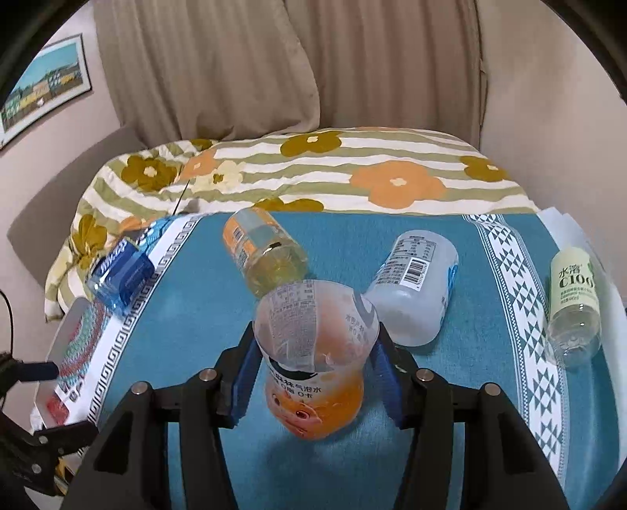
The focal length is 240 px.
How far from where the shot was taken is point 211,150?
1.061 meters

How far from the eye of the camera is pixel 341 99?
3.556 ft

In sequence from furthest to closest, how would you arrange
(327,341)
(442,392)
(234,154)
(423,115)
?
(423,115), (234,154), (327,341), (442,392)

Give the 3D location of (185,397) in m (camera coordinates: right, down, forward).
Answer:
(-0.040, 0.042, 0.061)

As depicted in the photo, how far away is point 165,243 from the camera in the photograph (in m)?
0.319

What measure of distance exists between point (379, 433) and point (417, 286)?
0.104m

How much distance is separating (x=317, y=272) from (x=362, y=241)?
62mm

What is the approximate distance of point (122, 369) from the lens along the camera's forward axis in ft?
0.604

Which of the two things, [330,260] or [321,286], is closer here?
[321,286]

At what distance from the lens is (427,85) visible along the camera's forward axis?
93.3 centimetres

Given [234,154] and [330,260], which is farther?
[234,154]

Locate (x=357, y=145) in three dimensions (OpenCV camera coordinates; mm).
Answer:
(171, -467, 840)

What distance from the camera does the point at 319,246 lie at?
260mm

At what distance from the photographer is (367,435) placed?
13.2 centimetres

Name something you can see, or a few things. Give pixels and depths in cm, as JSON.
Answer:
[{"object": "teal cloth", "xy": [480, 353], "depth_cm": 15.2}, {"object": "flowered quilt", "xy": [314, 173], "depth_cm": 75.7}, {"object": "cut-off orange cartoon bottle", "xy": [314, 373], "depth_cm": 8.6}]

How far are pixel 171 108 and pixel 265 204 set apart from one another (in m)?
1.209

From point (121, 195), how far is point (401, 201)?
115.2 cm

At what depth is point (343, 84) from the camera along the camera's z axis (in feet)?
3.352
